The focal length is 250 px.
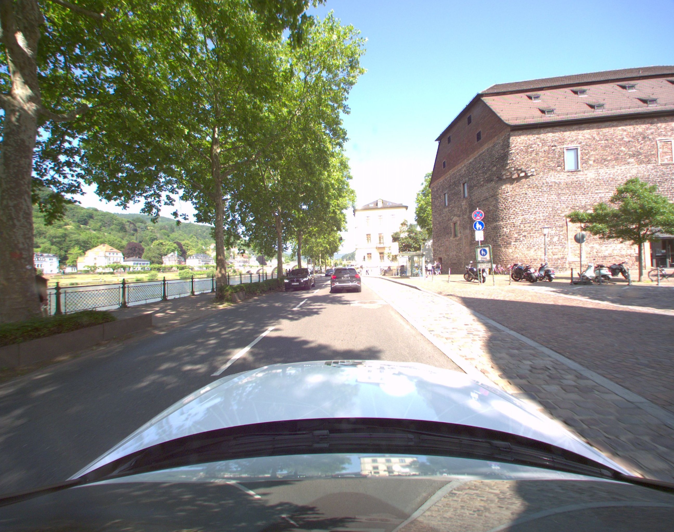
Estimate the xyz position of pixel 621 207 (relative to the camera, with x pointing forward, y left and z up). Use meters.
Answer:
(14.77, -16.41, 3.27)

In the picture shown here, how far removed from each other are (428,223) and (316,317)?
57915 mm

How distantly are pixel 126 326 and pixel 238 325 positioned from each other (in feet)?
9.17

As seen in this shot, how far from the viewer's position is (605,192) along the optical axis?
23.2 meters

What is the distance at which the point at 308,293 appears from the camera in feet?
51.3

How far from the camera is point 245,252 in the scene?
27.6 metres

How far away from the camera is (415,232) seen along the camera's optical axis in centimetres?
2905

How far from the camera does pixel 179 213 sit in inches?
664

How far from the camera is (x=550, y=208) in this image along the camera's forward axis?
23752 millimetres

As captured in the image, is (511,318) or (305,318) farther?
(305,318)

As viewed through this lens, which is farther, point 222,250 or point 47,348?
point 222,250

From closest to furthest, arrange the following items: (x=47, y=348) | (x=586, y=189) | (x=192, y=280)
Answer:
1. (x=47, y=348)
2. (x=192, y=280)
3. (x=586, y=189)

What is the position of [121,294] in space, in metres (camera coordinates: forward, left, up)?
(11.11, 9.69, -1.31)

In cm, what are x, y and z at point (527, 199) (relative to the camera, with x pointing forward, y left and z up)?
(2424, -1788, 618)

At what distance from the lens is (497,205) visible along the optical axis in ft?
86.9

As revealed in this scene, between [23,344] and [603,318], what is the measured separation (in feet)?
39.3

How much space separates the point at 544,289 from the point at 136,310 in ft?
58.3

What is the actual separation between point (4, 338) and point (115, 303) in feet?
24.7

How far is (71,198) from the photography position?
30.2ft

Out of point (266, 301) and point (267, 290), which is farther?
point (267, 290)

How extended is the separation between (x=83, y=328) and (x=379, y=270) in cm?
4099

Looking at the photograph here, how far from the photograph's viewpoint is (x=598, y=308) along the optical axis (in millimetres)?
6956

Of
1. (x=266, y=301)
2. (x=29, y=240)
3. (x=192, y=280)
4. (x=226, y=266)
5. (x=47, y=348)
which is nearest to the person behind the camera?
(x=47, y=348)
